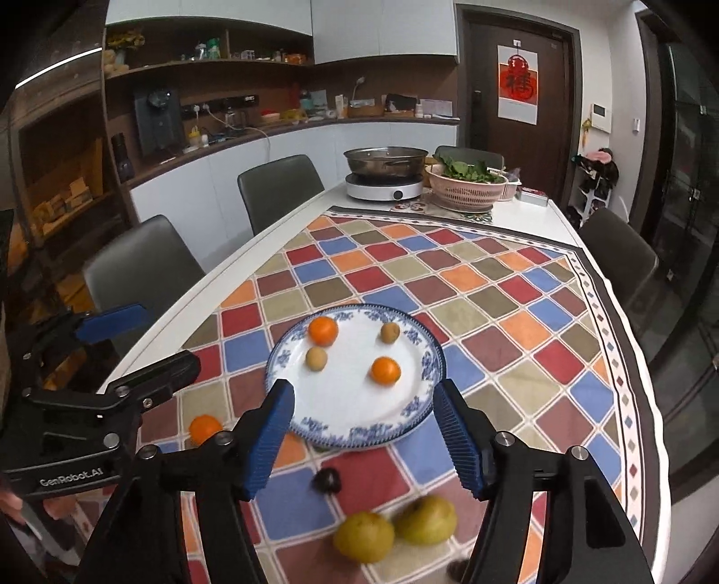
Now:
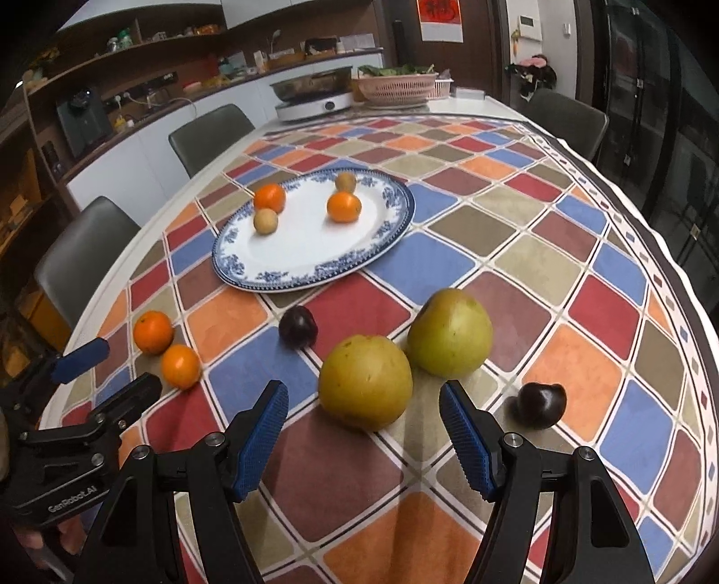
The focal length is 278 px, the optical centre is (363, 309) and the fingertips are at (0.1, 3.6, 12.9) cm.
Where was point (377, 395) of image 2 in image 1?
[368, 552]
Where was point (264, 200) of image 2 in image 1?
[318, 333]
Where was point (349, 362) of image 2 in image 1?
[356, 532]
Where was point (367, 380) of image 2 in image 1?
[365, 545]
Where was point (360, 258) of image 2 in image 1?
[386, 436]
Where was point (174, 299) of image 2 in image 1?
[225, 400]
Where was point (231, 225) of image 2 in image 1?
[284, 344]
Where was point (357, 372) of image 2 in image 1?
[361, 540]
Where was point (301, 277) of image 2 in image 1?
[337, 437]
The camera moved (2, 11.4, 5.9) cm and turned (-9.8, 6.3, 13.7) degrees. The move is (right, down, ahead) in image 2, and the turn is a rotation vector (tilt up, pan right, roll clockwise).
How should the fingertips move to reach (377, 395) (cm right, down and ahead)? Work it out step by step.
Same point in image 1: (368, 552)
Lens distortion: too large to triangulate
Estimated depth: about 11.9 cm
Right of the camera = (x - centre x) * depth / focal length = (377 - 363) * 11.9 / 278 = 0.6 cm
Down from the camera = (y - centre y) * depth / focal length = (395 - 309) * 11.9 / 278 = 3.7 cm
From the fingertips = (right, down, depth) - fingertips = (0.6, 3.7, 11.9) - (0.1, 3.6, 12.9) = (0.5, 0.1, -1.0) cm
Between the fingers? yes
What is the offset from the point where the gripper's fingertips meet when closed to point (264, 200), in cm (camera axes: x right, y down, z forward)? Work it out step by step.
Same point in image 1: (318, 333)
Lens distortion: too large to triangulate
Estimated depth: about 28.2 cm
Right of the camera: about -11.1 cm
Down from the camera: about -12.4 cm
From the fingertips = (right, down, depth) - fingertips = (-11.1, -12.4, 28.2) - (0.1, 3.6, 12.9) = (-11.2, -16.0, 15.3) cm
Between the fingers? no
